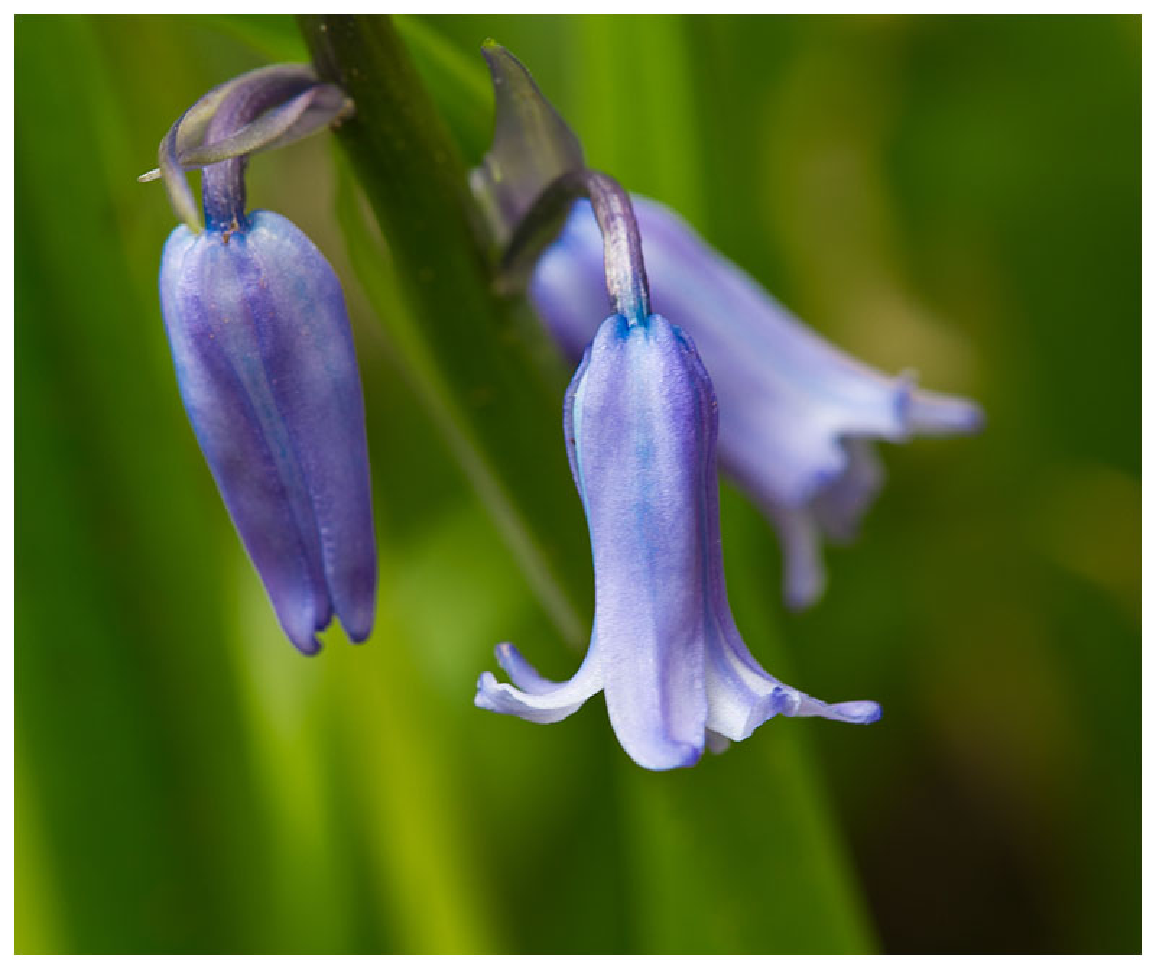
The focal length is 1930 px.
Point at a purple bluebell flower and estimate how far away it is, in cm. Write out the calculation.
Pixel: (652, 543)
Endpoints: (604, 178), (678, 764)
Apparent size = √((678 − 604)² + (764 − 178)²) = 591 px
Physical size ≈ 2.0 cm
Distance from the camera = focal length × physical size ÷ apparent size = 1930 × 2.0 ÷ 591 = 6.5 cm
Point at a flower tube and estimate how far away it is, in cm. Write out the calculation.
Pixel: (273, 366)
Endpoints: (226, 88), (317, 648)
Apparent size = √((317 − 226)² + (648 − 88)²) = 567 px
Physical size ≈ 1.9 cm
Distance from the camera = focal length × physical size ÷ apparent size = 1930 × 1.9 ÷ 567 = 6.5 cm
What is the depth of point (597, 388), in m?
0.064
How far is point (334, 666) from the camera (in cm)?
9.8
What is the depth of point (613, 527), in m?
0.064
